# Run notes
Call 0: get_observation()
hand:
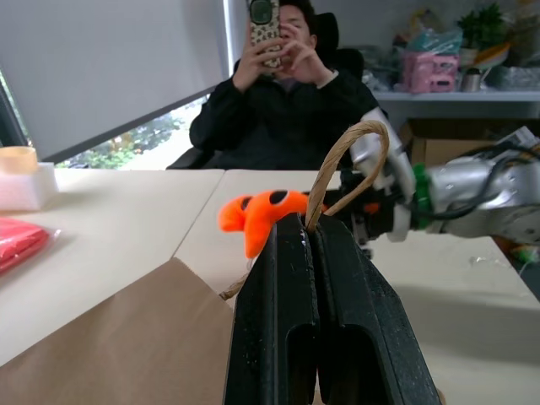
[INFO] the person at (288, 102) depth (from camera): 92.3cm
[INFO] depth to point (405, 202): 28.0cm
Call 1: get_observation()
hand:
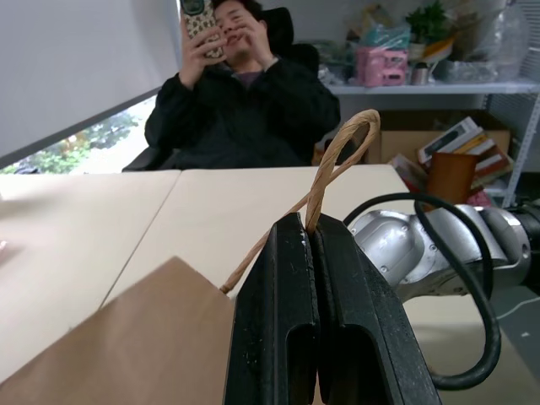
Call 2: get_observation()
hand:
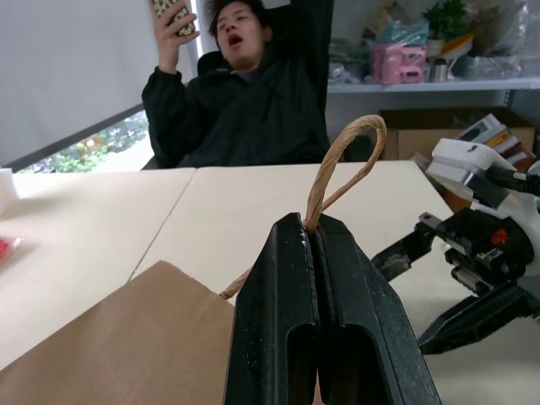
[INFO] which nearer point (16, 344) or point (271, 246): point (271, 246)
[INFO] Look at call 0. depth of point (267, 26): 76.3cm
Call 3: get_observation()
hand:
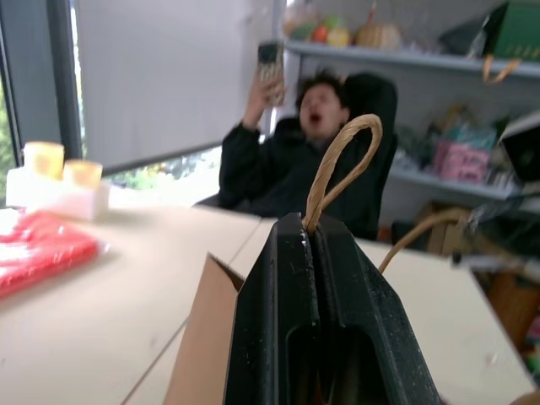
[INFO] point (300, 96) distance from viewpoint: 105.5cm
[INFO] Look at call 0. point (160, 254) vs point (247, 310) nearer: point (247, 310)
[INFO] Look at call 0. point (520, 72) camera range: 135.1cm
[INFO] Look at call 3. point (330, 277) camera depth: 6.6cm
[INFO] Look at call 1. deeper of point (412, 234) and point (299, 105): point (299, 105)
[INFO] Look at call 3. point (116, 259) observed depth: 49.4cm
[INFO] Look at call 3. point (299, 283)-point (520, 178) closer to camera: point (299, 283)
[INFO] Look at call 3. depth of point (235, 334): 6.1cm
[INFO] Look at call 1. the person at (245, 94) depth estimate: 92.6cm
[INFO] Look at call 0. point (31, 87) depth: 85.7cm
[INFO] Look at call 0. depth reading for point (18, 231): 44.1cm
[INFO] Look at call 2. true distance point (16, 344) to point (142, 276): 24.5cm
